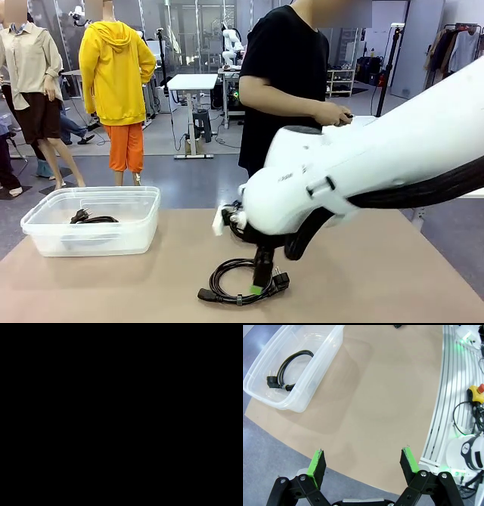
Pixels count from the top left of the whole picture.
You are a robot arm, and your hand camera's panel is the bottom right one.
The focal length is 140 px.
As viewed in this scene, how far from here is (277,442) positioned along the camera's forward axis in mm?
1219

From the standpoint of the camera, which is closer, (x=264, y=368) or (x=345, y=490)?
(x=264, y=368)

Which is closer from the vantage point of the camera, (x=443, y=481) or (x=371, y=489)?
(x=443, y=481)

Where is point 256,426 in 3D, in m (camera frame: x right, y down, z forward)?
(-1.254, 0.097, 1.262)

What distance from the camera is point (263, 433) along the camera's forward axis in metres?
1.241

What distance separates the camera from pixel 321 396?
0.378 metres

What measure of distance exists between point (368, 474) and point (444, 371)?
0.599 metres

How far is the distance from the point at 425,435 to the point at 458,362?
1.878ft

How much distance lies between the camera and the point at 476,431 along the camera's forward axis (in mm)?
465

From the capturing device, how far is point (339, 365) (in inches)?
15.92

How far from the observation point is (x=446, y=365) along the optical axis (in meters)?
0.582

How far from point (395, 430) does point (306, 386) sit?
252 millimetres

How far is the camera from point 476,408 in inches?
19.38

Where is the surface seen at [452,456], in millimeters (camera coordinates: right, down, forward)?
(338, 145, 425)

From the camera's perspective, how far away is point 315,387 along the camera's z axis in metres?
0.367

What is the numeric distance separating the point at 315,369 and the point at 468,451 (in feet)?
1.666

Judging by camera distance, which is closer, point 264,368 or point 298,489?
point 298,489

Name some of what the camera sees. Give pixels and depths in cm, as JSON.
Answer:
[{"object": "bin", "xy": [324, 366], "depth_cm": 35.9}]
